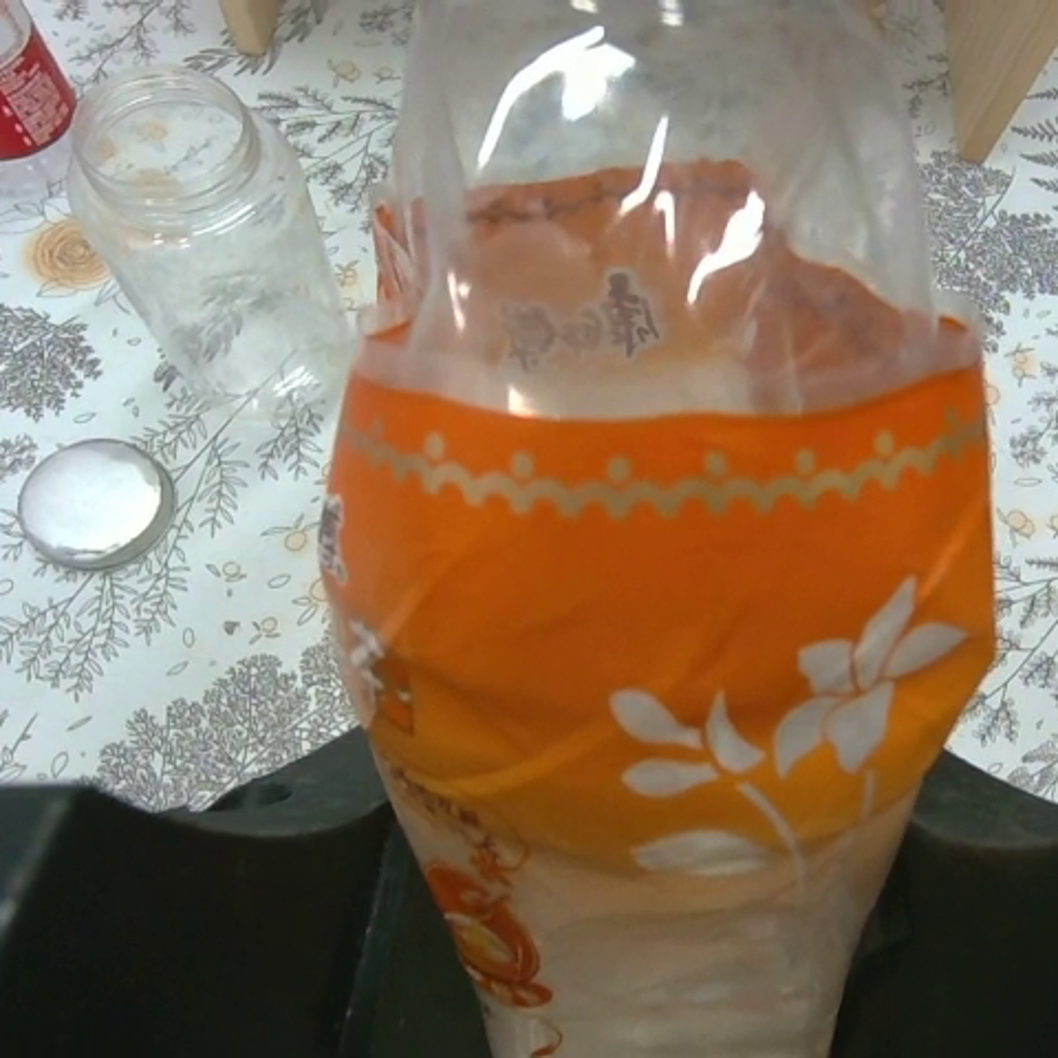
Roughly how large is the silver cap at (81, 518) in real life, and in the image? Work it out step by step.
Real span ≈ 5.3 cm
Opposite edges: (44, 556), (145, 454)
Span in the image = √((145 − 44)² + (556 − 454)²) = 144 px
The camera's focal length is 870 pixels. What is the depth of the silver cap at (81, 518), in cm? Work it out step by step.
Distance from the camera = focal length × real span / span in the image = 870 × 5.3 / 144 = 32.0 cm
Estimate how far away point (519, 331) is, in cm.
6.3
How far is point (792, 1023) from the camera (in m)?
0.086
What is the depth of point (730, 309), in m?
0.064
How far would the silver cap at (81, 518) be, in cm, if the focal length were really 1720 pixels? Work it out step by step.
Distance from the camera = focal length × real span / span in the image = 1720 × 5.3 / 144 = 63.3 cm
